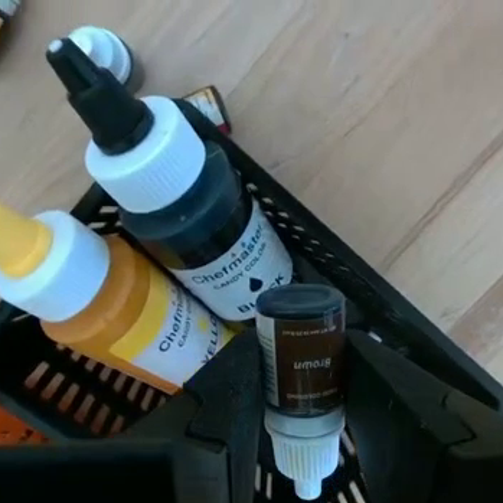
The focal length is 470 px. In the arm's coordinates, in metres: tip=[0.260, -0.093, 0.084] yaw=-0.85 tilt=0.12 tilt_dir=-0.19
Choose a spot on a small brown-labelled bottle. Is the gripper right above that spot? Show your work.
Small brown-labelled bottle: at (301, 359)
Spot straight below the gripper: (299, 345)
Error right in the image: about -0.003 m
Error up in the image: about 0.007 m, after correcting for the viewing angle (in raw pixels, the point is below the landing spot)
Image right, in the arm's axes = (cos(yaw), sin(yaw)) = (cos(-0.85), sin(-0.85)) = (0.660, -0.751)
Image up, in the arm's axes = (-sin(yaw), cos(yaw)) = (0.751, 0.660)
Move = error right * image right + error up * image up = -0.003 * (0.660, -0.751) + 0.007 * (0.751, 0.660) = (0.003, 0.007) m
New position = tip + move = (0.260, -0.093) + (0.003, 0.007) = (0.263, -0.086) m
Length of the move = sqrt(0.003^2 + 0.007^2) = 0.008 m
Lined up (within 0.02 m)? 0.008 < 0.02, so yes
